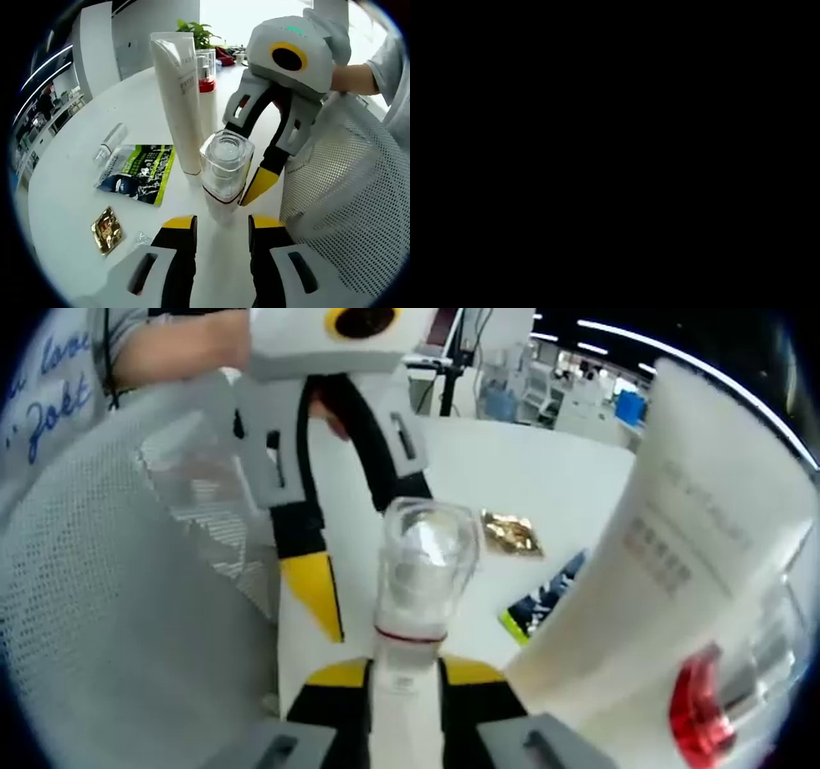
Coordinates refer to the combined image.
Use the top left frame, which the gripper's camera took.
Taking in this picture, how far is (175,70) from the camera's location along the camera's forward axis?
0.08 m

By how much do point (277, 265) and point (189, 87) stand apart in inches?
5.15

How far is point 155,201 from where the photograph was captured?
0.572 feet

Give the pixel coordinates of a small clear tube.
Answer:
(110,141)

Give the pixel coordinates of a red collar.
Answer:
(207,86)

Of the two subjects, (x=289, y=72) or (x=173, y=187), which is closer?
(x=289, y=72)

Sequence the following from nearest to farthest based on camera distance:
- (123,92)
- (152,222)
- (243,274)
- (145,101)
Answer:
1. (243,274)
2. (152,222)
3. (145,101)
4. (123,92)

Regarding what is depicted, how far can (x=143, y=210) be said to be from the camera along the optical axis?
16.5cm

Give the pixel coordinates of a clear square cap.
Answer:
(225, 164)

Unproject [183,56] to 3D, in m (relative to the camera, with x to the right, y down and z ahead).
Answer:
(-0.027, -0.077, 0.079)

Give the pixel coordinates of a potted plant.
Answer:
(195, 29)

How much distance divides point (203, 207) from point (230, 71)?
0.71 metres

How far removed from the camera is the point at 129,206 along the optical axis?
0.17 meters

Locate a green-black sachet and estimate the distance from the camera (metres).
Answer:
(137, 180), 0.193 metres

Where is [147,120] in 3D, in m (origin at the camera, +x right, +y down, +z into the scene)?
(-0.186, -0.097, 0.311)

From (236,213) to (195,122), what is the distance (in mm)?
124

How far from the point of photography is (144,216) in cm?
15.9

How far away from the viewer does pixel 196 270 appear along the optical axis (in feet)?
0.39

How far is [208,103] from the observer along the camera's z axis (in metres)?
0.15

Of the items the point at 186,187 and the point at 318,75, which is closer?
the point at 318,75

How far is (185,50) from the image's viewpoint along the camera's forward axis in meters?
0.08

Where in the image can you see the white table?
[77, 186]

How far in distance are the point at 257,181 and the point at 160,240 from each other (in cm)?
9.4
